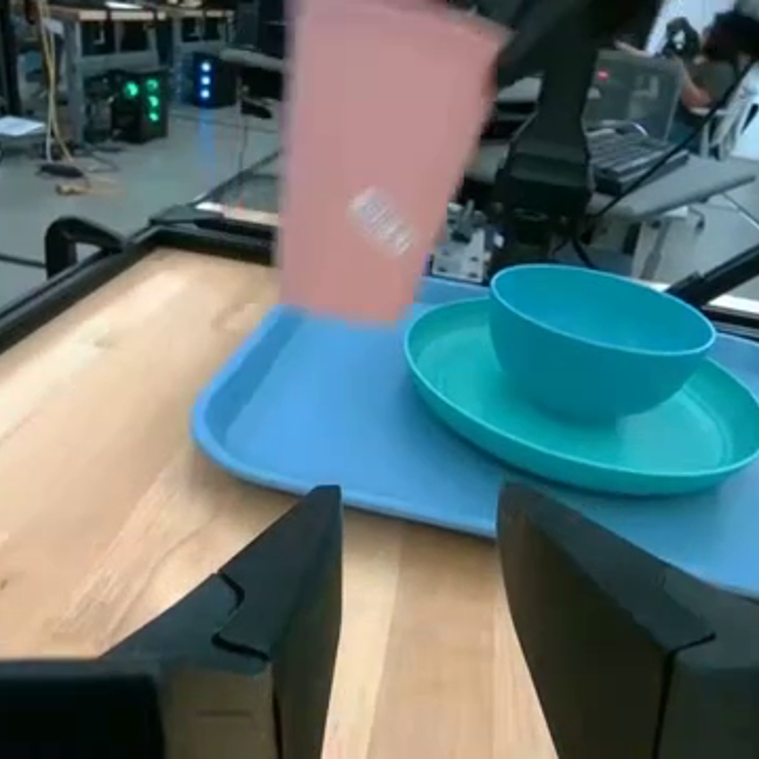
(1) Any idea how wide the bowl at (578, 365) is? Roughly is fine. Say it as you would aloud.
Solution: One hundred thirty-one millimetres.
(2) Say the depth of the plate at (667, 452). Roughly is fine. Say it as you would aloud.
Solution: Four hundred fifty-eight millimetres.
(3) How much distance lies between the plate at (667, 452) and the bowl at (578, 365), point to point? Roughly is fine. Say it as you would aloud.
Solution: Ninety-six millimetres.
